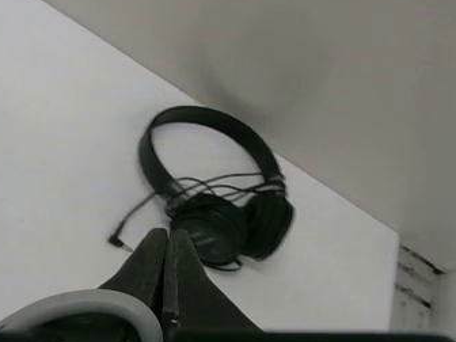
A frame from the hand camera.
Prompt: In physical terms, which is narrower: the big padded earcup at (268, 211) or the headphones at (225, 231)?
Response: The big padded earcup

Prompt: Along the camera's axes, how far is it from the headphones at (225, 231) to the big padded earcup at (268, 211) in each of left/right, up/down and forward/back? In cm, please.
Response: Right: 4.1 cm, up: 1.6 cm and forward: 2.3 cm

